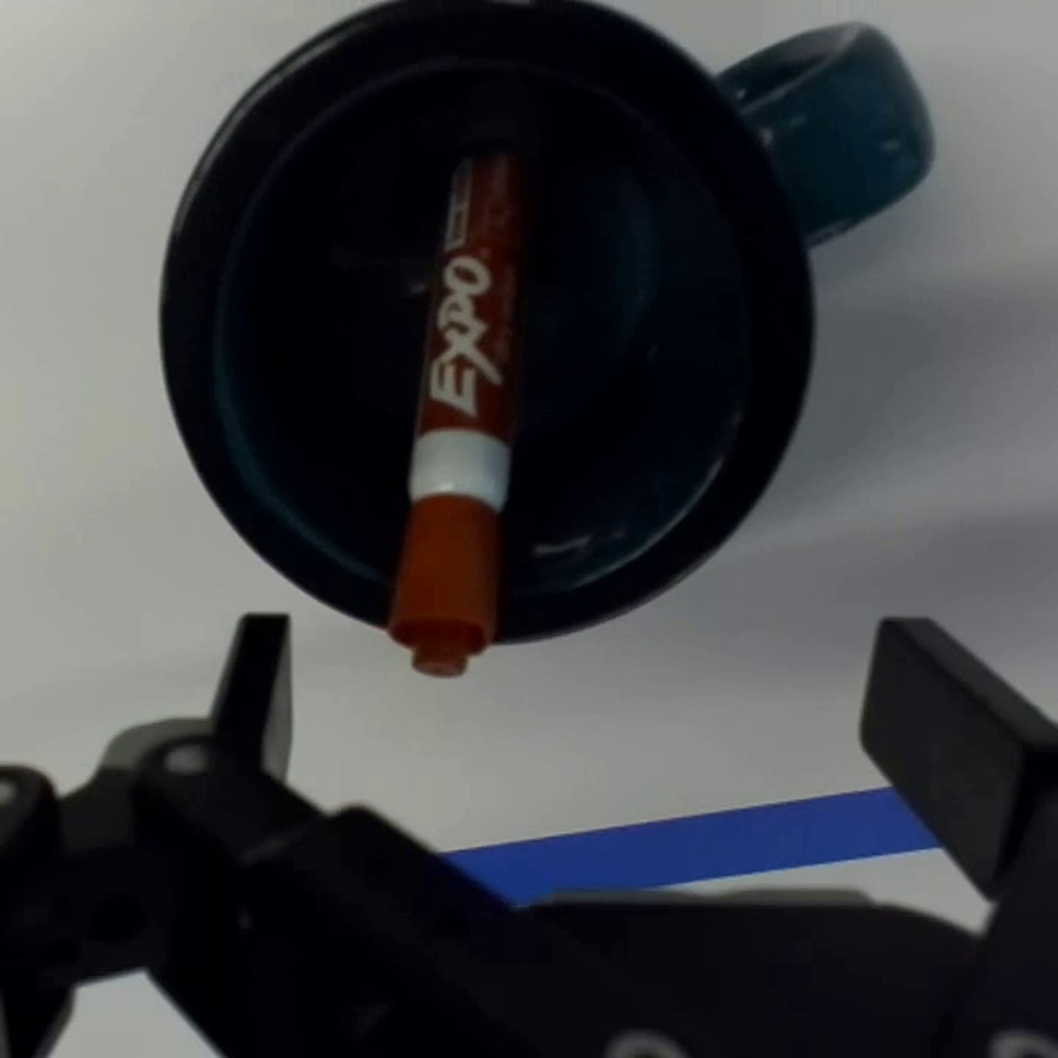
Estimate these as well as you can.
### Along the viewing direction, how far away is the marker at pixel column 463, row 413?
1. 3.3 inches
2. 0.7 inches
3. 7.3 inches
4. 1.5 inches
3

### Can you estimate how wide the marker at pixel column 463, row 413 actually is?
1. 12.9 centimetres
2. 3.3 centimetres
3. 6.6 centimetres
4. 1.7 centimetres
4

